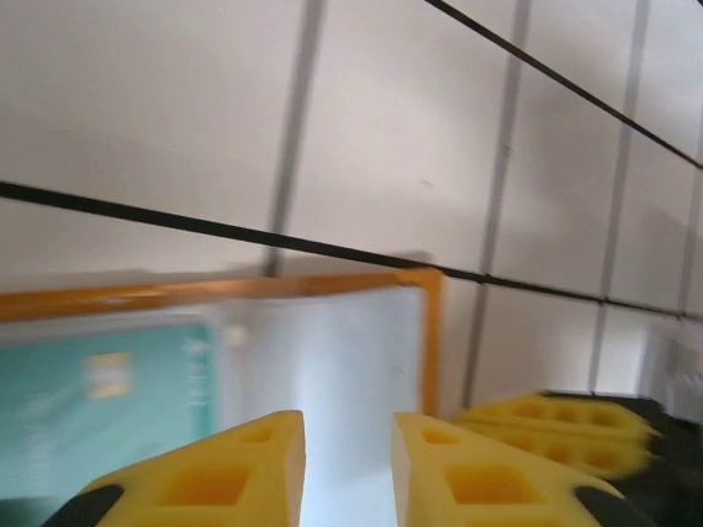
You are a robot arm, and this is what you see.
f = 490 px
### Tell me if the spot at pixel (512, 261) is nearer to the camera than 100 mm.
no

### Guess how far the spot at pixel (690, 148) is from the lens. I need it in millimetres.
around 316 mm

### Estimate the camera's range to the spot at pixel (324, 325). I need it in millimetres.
around 156 mm

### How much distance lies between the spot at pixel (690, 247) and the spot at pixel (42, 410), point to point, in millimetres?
around 367 mm

